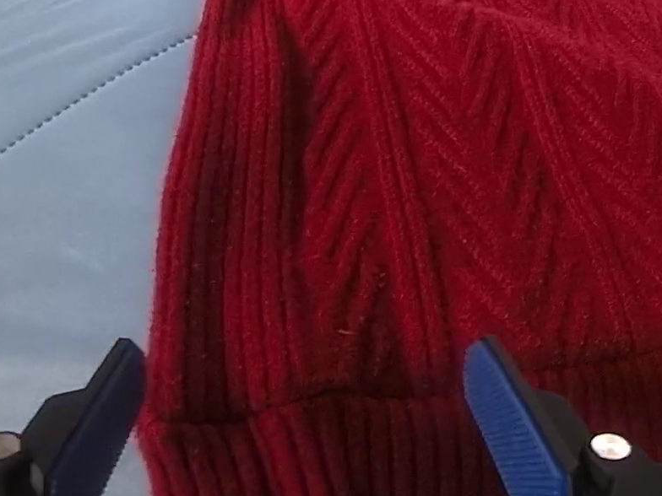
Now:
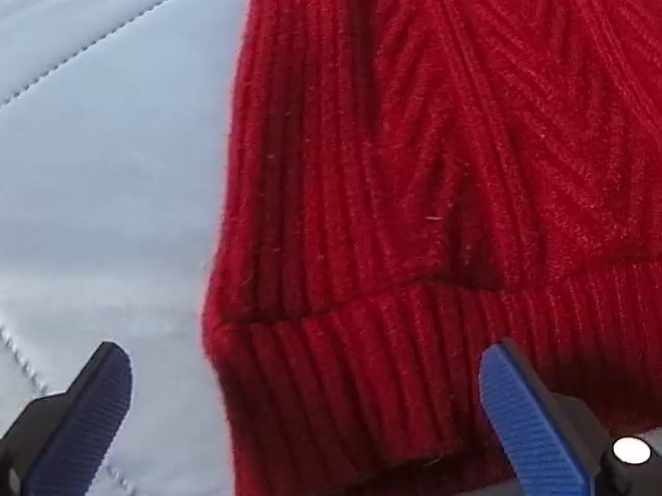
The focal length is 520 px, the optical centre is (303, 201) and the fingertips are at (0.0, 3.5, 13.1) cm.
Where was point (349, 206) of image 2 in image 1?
[266, 316]
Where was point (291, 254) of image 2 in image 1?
[215, 360]
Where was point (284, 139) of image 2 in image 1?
[209, 247]
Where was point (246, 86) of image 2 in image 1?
[175, 190]
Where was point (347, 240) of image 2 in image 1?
[262, 351]
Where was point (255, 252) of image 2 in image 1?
[183, 357]
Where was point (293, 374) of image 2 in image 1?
[215, 473]
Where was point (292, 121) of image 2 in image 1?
[217, 228]
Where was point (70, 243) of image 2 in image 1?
[15, 335]
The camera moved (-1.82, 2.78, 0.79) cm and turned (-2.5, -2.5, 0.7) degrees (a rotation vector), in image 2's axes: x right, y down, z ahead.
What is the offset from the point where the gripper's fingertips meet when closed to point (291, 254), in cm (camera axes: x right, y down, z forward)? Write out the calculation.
Match in image 1: (215, 360)
Lens distortion: too large to triangulate
Estimated depth ~ 14.0 cm
Right of the camera = (x - centre x) * depth / focal length = (291 - 303) * 14.0 / 520 = -0.3 cm
Down from the camera = (y - centre y) * depth / focal length = (254 - 201) * 14.0 / 520 = 1.4 cm
Offset = (right, down, depth) - fingertips = (-0.3, 1.4, 14.0) - (0.0, 3.5, 13.1) = (-0.3, -2.1, 0.9) cm
Would closing now pinch that exact spot? maybe
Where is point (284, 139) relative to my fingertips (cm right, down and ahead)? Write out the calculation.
Match in image 1: (209, 247)
Lens distortion: small
Without the rotation = (209, 247) rotated by (2.5, 2.5, -0.7) degrees = (233, 225)
Parallax in y = 225 - 139 = 86 px
Pixels from centre = 225 - 201 = 24 px
Depth = (focal length * move down - pixels from centre * move ahead) / parallax = (520 * 2.78 - 24 * 0.79) / 86 = (1445.6 - 18.96) / 86 = 1426.64 / 86 = 16.6 cm
Right of the camera = (x - centre x) * depth / focal length = (284 - 303) * 16.6 / 520 = -0.6 cm
Down from the camera = (y - centre y) * depth / focal length = (139 - 201) * 16.6 / 520 = -2.0 cm
Offset = (right, down, depth) - fingertips = (-0.6, -2.0, 16.6) - (0.0, 3.5, 13.1) = (-0.6, -5.5, 3.5) cm
Would closing now pinch that exact spot? no
